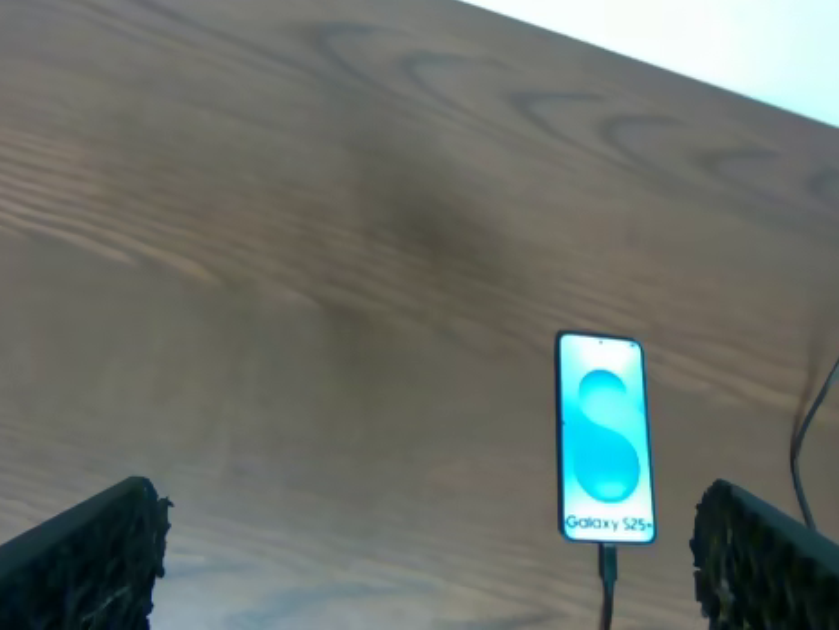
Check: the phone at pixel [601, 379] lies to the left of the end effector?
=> No.
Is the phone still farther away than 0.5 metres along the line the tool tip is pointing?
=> No.
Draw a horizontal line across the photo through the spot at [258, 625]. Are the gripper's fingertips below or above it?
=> Above.
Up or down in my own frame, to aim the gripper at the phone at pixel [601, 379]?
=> Down.
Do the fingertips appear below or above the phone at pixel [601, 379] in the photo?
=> Below.
